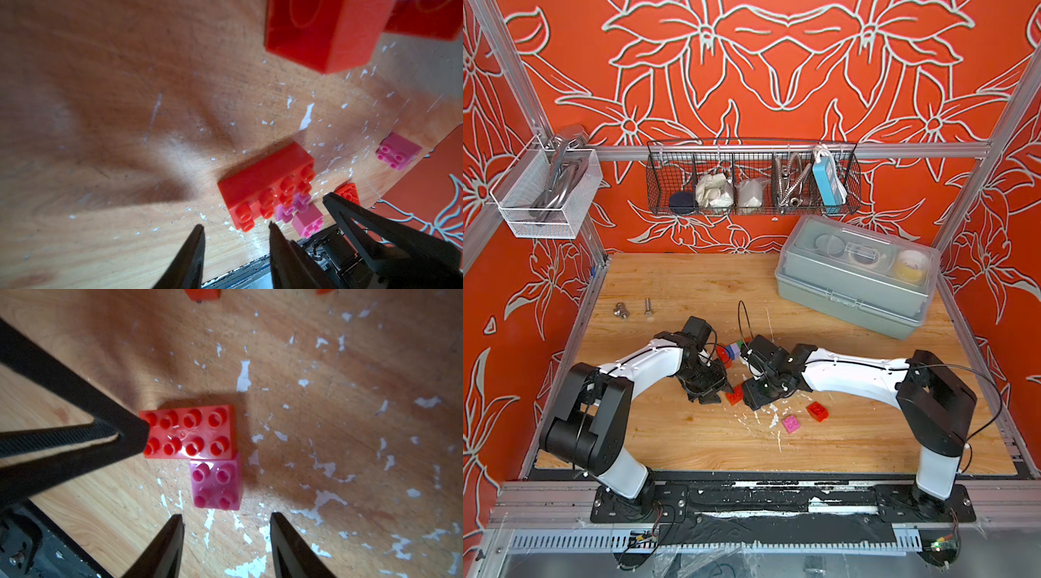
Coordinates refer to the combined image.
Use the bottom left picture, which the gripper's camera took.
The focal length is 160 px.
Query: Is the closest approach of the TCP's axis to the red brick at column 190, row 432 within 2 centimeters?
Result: no
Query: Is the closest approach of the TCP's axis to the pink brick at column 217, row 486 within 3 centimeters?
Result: yes
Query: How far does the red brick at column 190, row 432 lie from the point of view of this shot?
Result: Estimated at 10.4 centimeters.
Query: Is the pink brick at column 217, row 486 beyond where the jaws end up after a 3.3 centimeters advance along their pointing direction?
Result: no
